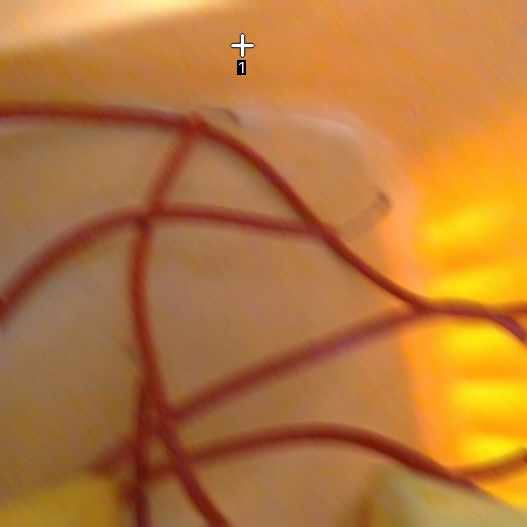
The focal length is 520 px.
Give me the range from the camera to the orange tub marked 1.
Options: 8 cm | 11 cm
11 cm
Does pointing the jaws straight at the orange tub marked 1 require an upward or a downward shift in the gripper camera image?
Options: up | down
up
